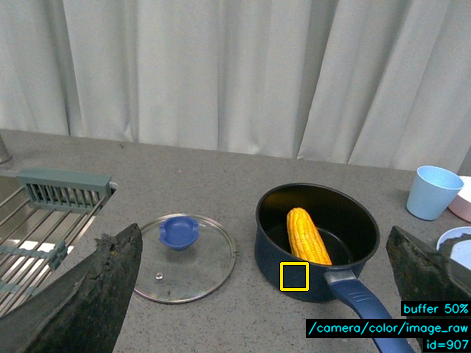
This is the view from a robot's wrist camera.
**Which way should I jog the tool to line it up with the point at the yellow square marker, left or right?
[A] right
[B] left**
[A] right

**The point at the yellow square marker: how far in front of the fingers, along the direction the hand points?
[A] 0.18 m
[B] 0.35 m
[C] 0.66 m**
[A] 0.18 m

